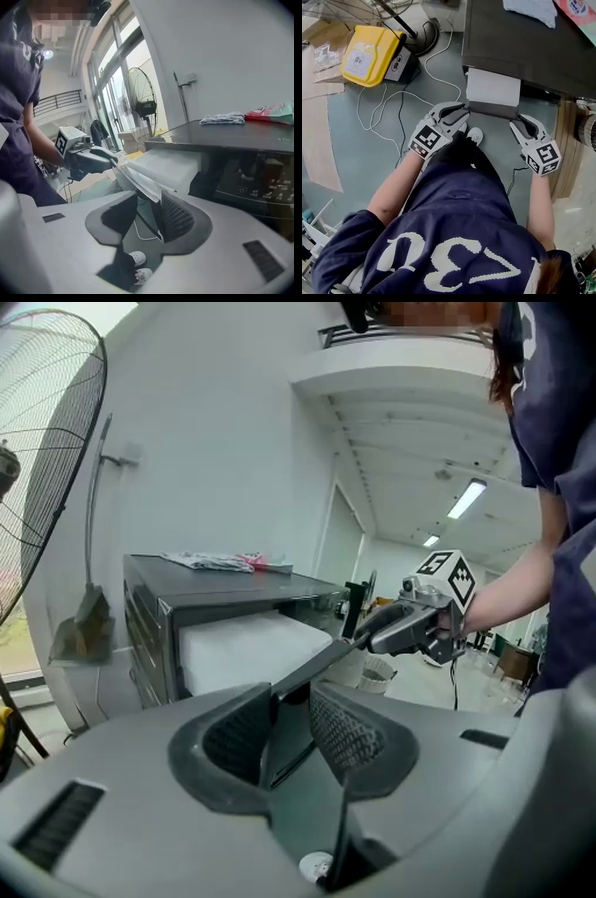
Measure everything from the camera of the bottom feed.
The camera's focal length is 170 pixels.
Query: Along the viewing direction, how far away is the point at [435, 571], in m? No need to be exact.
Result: Roughly 0.22 meters
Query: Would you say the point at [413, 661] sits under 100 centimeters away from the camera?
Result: No
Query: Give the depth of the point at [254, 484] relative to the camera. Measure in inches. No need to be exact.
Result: Roughly 42 inches
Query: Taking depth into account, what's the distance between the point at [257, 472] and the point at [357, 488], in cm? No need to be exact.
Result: Roughly 282 centimeters
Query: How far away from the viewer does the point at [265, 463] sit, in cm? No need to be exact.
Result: Roughly 106 centimeters
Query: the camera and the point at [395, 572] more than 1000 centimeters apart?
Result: No
